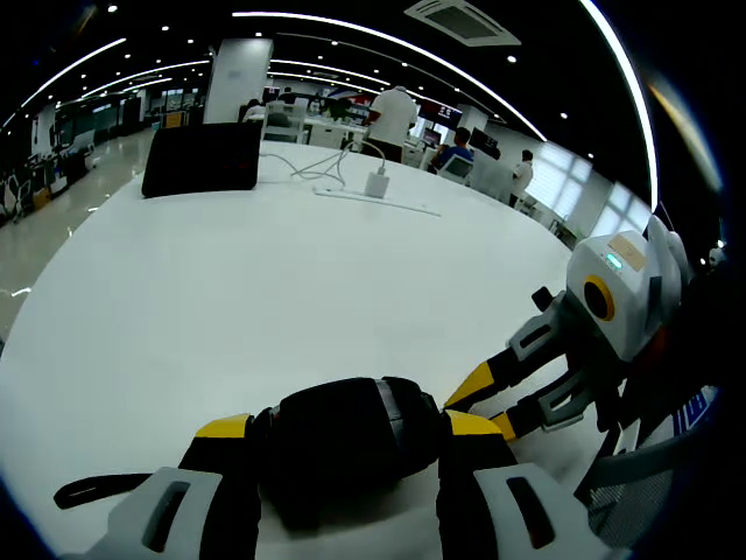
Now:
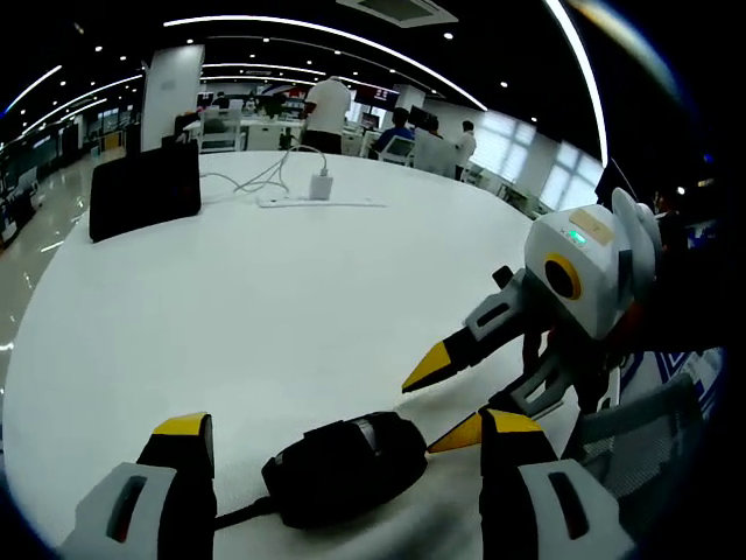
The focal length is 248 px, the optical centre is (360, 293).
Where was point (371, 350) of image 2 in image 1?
[403, 342]
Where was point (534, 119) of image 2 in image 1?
[591, 155]
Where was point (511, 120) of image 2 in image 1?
[568, 154]
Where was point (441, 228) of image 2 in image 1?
[490, 245]
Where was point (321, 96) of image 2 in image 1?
[385, 105]
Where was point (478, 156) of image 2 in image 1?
[533, 188]
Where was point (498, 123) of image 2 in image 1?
[556, 155]
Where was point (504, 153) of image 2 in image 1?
[559, 187]
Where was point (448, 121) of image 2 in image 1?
[508, 149]
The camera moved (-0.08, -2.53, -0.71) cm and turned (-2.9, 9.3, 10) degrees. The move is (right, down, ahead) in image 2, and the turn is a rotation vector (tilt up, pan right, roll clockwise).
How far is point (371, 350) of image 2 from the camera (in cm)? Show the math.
In image 1: (403, 342)
Lens distortion: small
Corrected for the turn = (403, 342) rotated by (2.9, -9.3, -10) degrees = (369, 324)
Disparity in y = 324 − 350 = -26 px
Pixels from centre = 324 − 293 = 31 px
Depth = (focal length × move down − pixels from centre × move ahead) / disparity = (248 × (-2.53) − 31 × (-0.71)) / (-26) = (-627.44 − (-22.01)) / (-26) = -605.43 / (-26) = 23.3 cm
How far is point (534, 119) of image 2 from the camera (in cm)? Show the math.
In image 1: (591, 155)
Lens distortion: too large to triangulate
Estimated depth ≈ 332.4 cm
